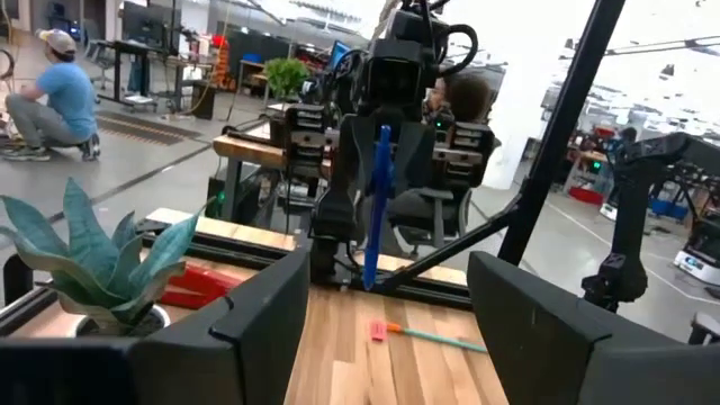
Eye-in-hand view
How much farther from the camera is point 174,83 than point 62,313? Answer: Point 174,83 is farther by 451cm.
Looking at this photo, would you say point 190,285 is nearer to the camera than point 191,189? Answer: yes
How far away does point 117,47 sit from the point where this was shot? Answer: Its depth is about 477cm.
